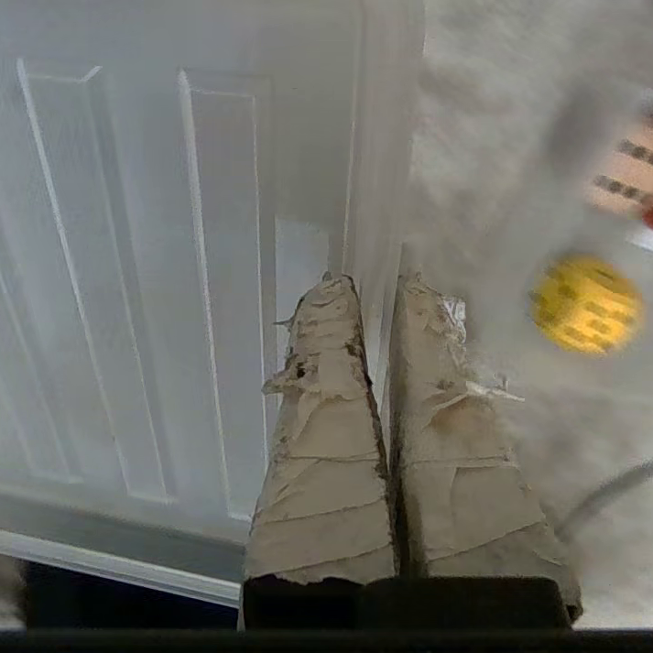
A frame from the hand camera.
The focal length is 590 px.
1. How wide do my fingers need to spread to hold the yellow die at x=586, y=312? Write numbers in words.
sixty-five millimetres
2. what depth is the yellow die at x=586, y=312 at
Write numbers in words.
three hundred seventy-one millimetres
